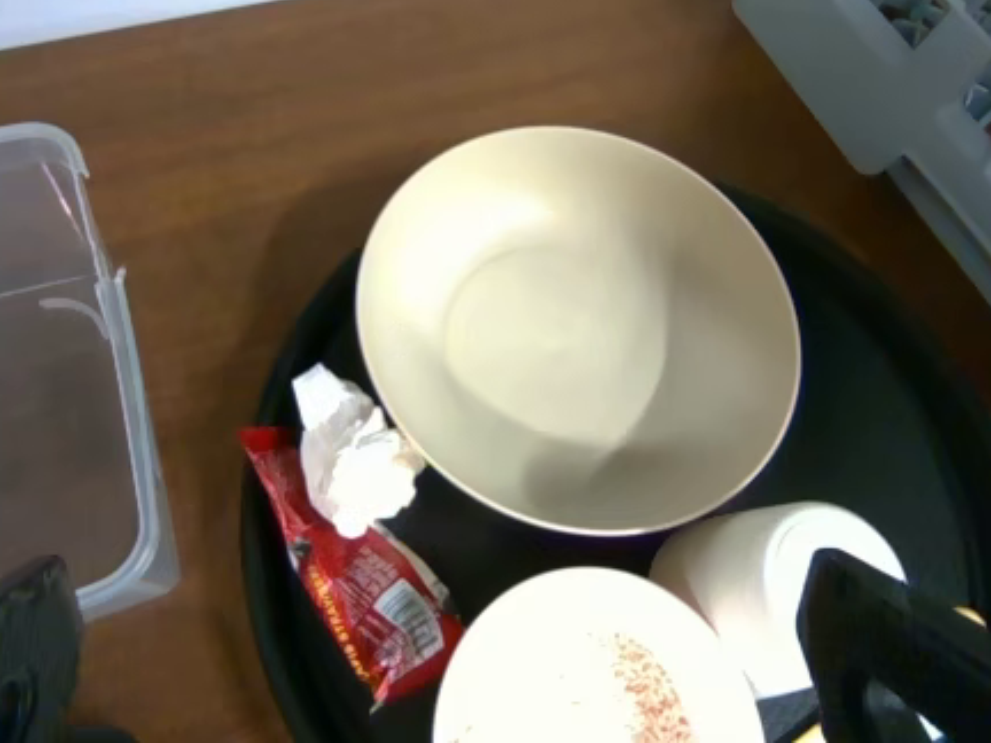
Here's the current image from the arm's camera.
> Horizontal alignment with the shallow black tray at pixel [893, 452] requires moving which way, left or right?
right
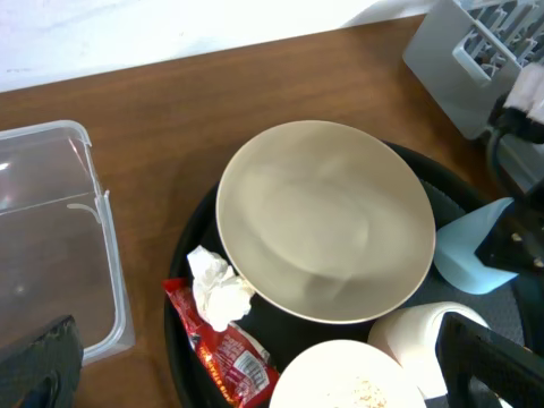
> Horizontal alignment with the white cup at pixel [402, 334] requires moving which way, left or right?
right
